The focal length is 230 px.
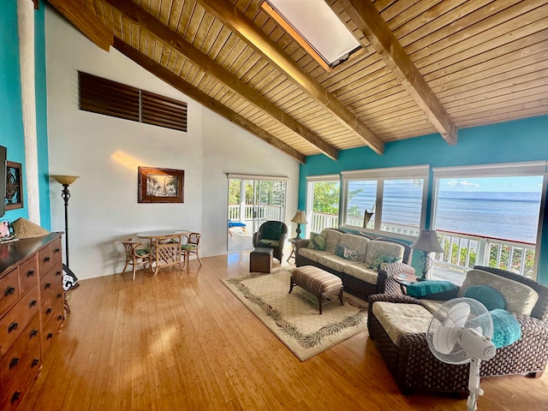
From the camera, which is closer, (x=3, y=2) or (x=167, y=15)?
(x=3, y=2)

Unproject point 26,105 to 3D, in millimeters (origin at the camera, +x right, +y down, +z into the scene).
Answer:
(-2862, -1152, 2605)

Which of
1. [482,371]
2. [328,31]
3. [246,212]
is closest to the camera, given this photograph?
[482,371]

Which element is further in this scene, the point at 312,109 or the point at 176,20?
the point at 312,109

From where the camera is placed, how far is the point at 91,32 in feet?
11.4

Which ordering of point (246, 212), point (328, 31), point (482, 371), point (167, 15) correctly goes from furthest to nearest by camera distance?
1. point (246, 212)
2. point (167, 15)
3. point (328, 31)
4. point (482, 371)

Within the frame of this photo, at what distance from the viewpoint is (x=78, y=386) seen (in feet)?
5.83

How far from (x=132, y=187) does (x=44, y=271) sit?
2554mm

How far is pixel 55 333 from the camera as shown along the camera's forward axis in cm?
229

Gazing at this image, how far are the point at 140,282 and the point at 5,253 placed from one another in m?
2.49

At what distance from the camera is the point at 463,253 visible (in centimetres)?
358

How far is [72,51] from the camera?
3.65 m

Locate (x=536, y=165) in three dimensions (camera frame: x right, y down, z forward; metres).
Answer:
(3.22, -0.49, 2.77)

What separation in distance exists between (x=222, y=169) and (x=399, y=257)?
3997 mm

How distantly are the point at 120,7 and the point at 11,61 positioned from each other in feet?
4.67

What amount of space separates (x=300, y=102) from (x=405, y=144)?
2.07m

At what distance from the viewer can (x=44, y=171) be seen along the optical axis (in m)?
3.40

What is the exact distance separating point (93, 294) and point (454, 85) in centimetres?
565

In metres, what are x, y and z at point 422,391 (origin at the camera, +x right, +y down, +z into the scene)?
(1.22, 1.53, 1.85)

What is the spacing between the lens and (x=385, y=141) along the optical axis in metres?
4.42

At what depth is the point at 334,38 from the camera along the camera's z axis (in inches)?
104

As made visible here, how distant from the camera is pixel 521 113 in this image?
2.81 metres

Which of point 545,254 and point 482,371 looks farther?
point 545,254
